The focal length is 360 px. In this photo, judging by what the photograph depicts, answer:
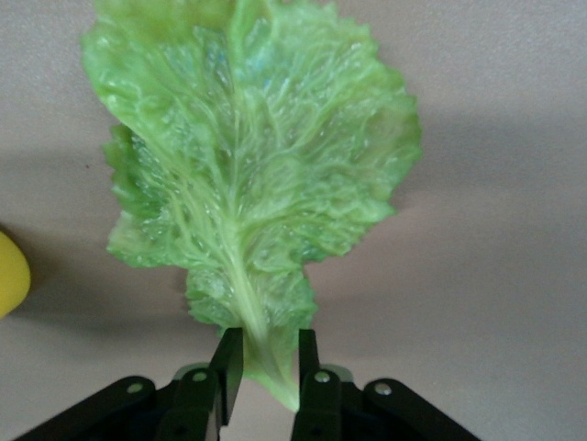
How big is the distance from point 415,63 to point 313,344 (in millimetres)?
116

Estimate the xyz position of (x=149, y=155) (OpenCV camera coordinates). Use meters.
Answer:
(-0.052, -0.024, 0.126)

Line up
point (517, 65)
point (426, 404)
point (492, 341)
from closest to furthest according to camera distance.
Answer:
point (426, 404) < point (517, 65) < point (492, 341)

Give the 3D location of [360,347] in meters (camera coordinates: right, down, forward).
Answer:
(0.032, 0.062, 0.174)

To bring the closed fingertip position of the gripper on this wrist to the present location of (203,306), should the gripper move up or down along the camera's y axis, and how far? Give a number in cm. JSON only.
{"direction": "up", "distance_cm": 2.5}

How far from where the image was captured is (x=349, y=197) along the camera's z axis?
0.428 ft

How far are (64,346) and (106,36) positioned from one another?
5.71 inches

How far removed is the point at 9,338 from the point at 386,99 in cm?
20.2

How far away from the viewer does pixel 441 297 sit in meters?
0.166

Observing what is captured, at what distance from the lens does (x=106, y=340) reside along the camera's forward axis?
17.1cm

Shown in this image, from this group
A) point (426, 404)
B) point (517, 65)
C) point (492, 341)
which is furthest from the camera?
point (492, 341)

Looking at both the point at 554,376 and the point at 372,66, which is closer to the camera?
the point at 372,66

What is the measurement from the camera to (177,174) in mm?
123

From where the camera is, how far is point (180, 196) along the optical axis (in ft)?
0.417

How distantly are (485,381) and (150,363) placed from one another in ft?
0.561

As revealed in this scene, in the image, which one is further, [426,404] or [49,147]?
[49,147]

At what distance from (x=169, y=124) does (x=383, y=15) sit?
8.7cm

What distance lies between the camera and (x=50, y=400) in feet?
0.598

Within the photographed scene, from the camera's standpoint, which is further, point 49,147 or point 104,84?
point 49,147

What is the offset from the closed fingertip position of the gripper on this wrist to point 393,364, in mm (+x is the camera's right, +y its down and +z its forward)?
(60, 12, 14)

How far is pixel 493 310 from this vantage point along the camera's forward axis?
16.9cm

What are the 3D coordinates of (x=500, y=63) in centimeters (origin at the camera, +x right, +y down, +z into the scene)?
(7.8, -6.1, 13.5)

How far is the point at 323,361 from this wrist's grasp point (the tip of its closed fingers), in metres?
0.029

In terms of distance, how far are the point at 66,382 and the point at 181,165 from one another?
0.140 meters

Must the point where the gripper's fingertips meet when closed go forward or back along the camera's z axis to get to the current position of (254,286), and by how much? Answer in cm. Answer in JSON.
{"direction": "back", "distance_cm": 2.7}

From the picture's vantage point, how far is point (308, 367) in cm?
12.6

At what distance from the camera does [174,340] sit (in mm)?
171
